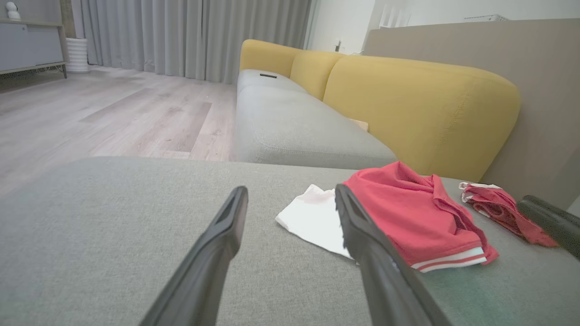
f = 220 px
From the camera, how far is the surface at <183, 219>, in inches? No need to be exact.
About 11 in.
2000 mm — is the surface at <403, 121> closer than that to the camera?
Yes.
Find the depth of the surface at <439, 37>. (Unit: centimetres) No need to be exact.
About 110 cm.
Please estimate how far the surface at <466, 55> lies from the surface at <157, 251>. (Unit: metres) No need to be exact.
About 1.33 m.
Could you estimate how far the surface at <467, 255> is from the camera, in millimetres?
About 230 mm.
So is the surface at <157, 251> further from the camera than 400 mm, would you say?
No.
